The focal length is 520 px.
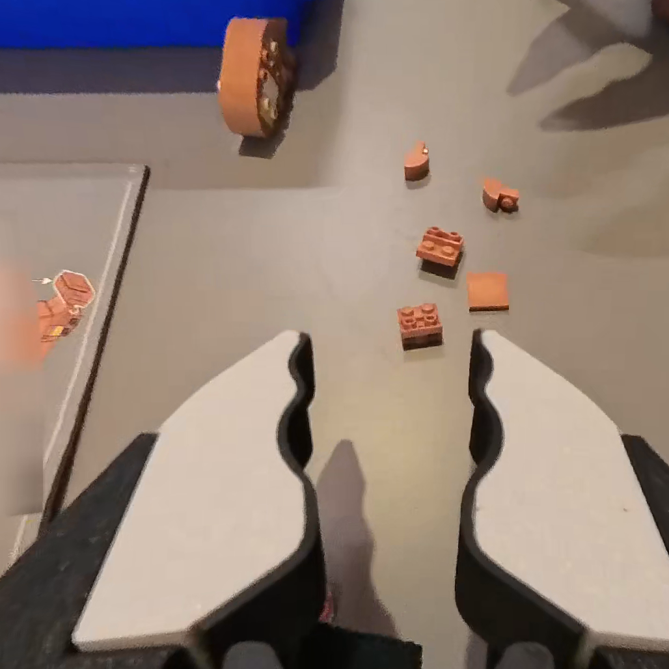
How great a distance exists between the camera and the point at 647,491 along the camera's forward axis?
0.074m

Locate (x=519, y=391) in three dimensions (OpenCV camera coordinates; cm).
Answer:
(3.7, 1.2, 9.9)

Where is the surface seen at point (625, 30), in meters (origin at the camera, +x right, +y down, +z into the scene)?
(0.146, -0.149, 0.260)

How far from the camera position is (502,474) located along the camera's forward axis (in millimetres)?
79

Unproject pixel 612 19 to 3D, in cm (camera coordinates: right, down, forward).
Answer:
(14.1, -15.6, 26.5)

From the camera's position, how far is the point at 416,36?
0.279 m

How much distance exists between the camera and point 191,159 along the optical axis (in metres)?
0.264

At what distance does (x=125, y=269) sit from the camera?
0.791ft

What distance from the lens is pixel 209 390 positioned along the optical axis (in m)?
0.105

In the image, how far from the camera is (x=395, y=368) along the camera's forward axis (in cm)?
20.1

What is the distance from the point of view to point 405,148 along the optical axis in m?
0.248

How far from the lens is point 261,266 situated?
9.12 inches
